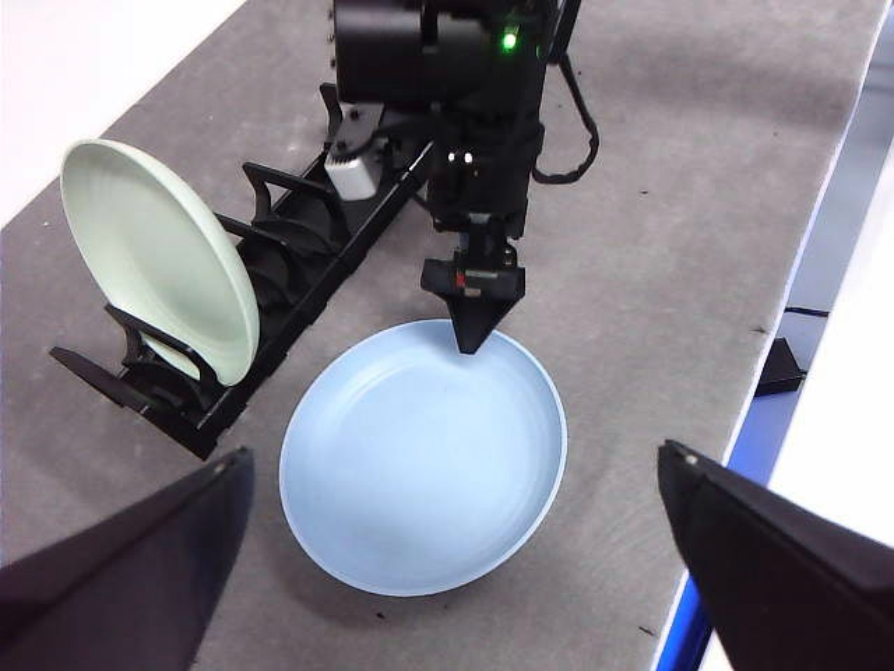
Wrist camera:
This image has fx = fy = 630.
Measure the sideways offset of the pale green plate located at 154,253 from the jaws.
Looks like 9.2 inches to the left.
How far left/right must the TCP travel to sit in line with the blue plate located at 419,463?
That's 1.1 inches to the left.
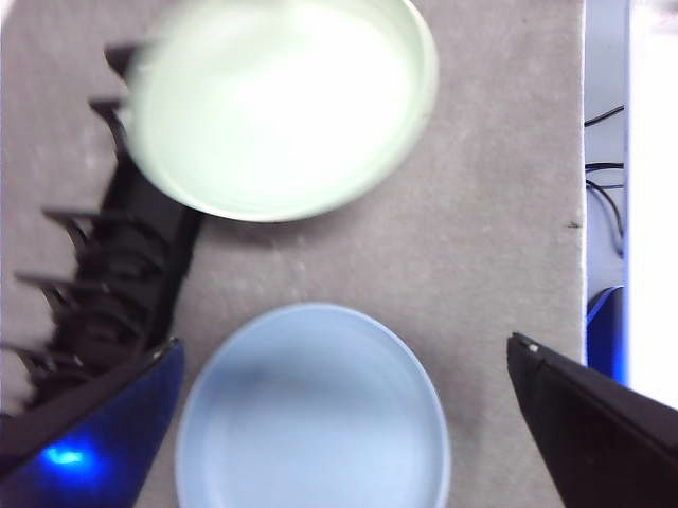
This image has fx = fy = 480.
Measure the sideways offset of the green plate located at 277,101 from the jaws.
Looks like 2.2 inches to the left.
How far left/right must the TCP travel to sit in line with the blue plate located at 311,413?
That's 1.0 inches to the left.
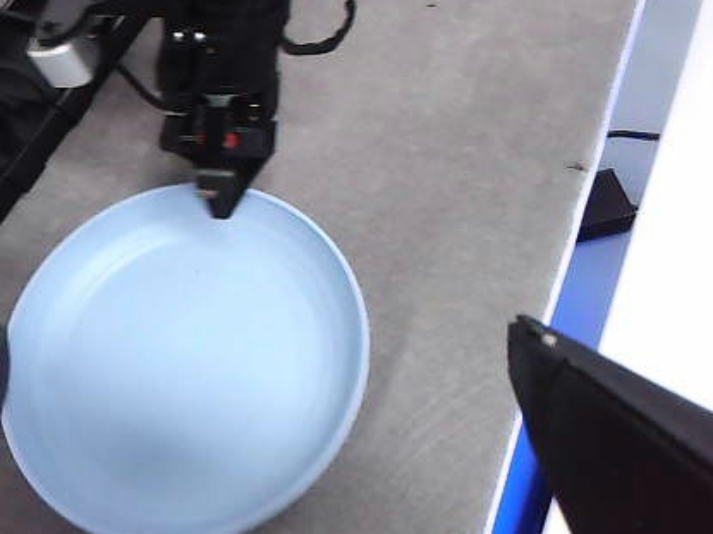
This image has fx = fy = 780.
Measure the sideways offset of the blue plate located at 188,368 from the jaws.
Looks like 1.6 inches to the left.
